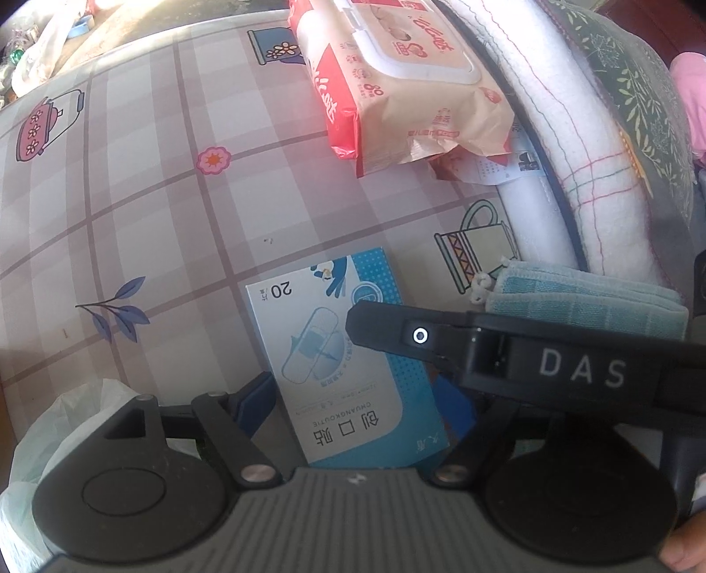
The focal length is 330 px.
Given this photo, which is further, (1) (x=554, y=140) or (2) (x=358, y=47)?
(1) (x=554, y=140)

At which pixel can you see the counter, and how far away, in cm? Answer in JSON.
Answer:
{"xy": [145, 211], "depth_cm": 14.5}

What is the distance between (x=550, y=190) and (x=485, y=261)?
0.242 ft

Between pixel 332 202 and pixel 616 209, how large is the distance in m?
0.17

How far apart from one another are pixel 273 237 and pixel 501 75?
20.4cm

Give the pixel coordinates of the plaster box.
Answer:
(344, 366)

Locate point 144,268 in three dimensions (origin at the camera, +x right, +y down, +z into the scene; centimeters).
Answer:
(-10.8, -1.7, 14.1)

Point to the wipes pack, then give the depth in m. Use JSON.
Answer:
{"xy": [405, 84], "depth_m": 0.134}

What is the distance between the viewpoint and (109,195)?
140 millimetres

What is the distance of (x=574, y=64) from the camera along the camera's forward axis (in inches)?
5.20

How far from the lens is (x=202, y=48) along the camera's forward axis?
6.51 inches

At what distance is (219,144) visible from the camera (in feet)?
0.52

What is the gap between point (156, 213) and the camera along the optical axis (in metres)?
0.15

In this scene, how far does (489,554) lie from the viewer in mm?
38

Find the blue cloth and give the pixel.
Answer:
(586,300)

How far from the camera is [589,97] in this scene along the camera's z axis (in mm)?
135

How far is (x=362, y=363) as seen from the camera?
0.15 m

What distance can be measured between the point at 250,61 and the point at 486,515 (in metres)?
0.26

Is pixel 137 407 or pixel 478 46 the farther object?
pixel 478 46

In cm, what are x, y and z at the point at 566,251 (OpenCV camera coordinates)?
(13.9, -3.4, 18.5)

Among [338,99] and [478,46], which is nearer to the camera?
[338,99]
